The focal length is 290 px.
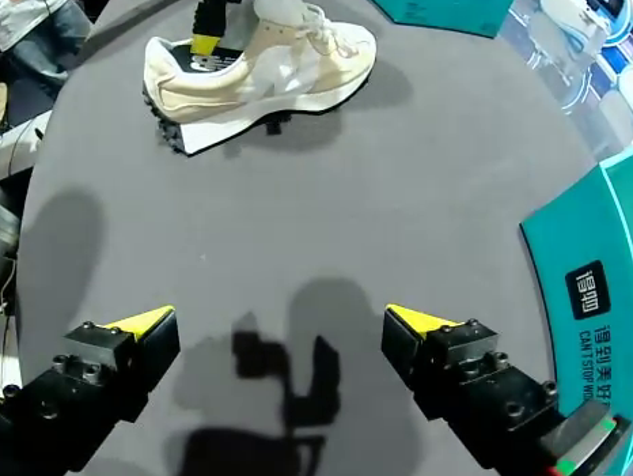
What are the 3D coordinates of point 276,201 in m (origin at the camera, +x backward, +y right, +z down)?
(-0.270, -0.038, -0.034)

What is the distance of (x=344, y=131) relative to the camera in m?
0.307

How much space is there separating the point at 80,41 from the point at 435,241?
4.547ft

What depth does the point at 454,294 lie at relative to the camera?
258 millimetres

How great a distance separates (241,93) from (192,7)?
38.0cm

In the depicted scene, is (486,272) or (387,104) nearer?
(486,272)

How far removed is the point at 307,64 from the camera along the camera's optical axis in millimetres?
259

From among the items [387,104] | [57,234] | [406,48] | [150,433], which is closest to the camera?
[150,433]

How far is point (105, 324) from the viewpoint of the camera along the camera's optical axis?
8.21 inches

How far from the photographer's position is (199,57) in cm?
21.8

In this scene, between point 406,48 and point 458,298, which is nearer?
point 458,298

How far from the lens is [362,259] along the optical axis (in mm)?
260

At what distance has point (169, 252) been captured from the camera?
24.1 cm

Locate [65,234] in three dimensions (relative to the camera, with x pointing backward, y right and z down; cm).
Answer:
(-22.8, -27.2, 0.4)

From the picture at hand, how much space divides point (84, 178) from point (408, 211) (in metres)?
0.366

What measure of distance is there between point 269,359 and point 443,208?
0.741ft

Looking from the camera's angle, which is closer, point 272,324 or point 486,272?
point 272,324

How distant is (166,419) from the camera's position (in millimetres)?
190

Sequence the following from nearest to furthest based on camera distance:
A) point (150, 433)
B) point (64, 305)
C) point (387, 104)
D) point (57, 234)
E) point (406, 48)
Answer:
point (150, 433)
point (64, 305)
point (57, 234)
point (387, 104)
point (406, 48)

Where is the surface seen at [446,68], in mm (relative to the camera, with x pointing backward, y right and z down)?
(-379, 223, -266)

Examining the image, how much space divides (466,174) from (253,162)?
0.812 ft

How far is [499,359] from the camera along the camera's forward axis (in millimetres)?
74

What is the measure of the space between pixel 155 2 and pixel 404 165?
628 millimetres
